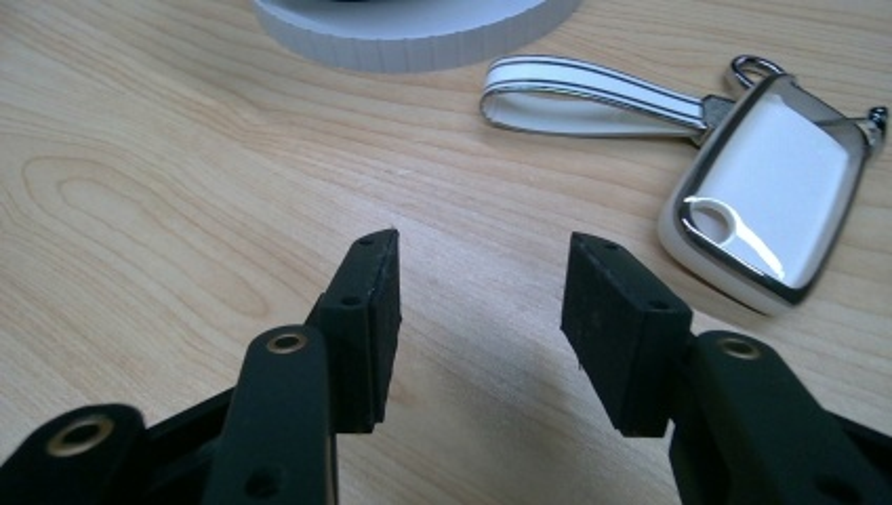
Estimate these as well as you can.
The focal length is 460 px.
the strap broader than 40mm
Return JSON.
Answer: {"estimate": false}
what is distance of the strap to the camera
Answer in mm. A rough figure will do. Return JSON.
Answer: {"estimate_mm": 160}
